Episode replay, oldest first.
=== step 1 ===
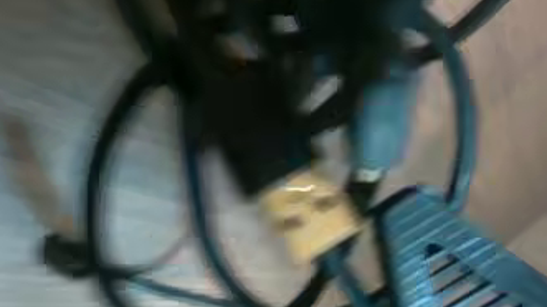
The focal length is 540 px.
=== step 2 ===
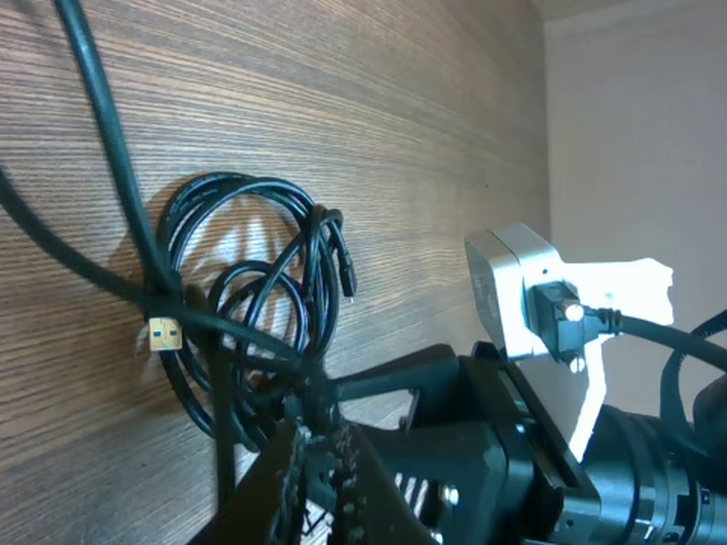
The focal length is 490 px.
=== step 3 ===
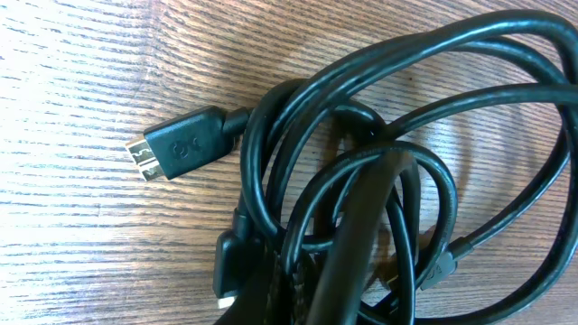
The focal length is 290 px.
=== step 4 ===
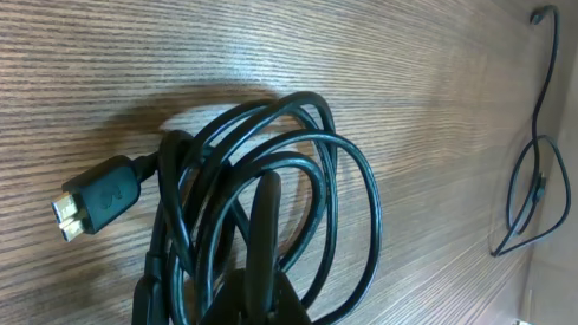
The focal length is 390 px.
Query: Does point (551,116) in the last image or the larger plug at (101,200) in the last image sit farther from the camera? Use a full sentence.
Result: Given point (551,116) in the last image and the larger plug at (101,200) in the last image, the farther one from the lens is point (551,116) in the last image.
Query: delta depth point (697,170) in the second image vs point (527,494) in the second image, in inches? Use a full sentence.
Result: Point (697,170) in the second image is farther from the camera than point (527,494) in the second image by 23.6 inches.
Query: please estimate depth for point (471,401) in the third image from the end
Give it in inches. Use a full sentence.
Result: The depth of point (471,401) in the third image from the end is 7.6 inches.
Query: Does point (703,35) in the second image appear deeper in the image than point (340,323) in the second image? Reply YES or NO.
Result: YES
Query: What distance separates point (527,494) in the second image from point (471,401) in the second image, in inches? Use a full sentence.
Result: The Euclidean distance from point (527,494) in the second image to point (471,401) in the second image measures 1.5 inches.
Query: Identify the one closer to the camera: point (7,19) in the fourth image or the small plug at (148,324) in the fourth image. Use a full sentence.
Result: In the depth comparison of point (7,19) in the fourth image and the small plug at (148,324) in the fourth image, the closer one is point (7,19) in the fourth image.
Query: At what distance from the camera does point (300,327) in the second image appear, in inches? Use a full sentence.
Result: From where the picture was taken, point (300,327) in the second image is about 10.9 inches away.
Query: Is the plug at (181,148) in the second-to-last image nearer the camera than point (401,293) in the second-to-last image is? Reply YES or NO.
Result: YES
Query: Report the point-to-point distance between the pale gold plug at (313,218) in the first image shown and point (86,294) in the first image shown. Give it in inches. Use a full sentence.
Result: The distance of the pale gold plug at (313,218) in the first image shown from point (86,294) in the first image shown is about 6.1 inches.
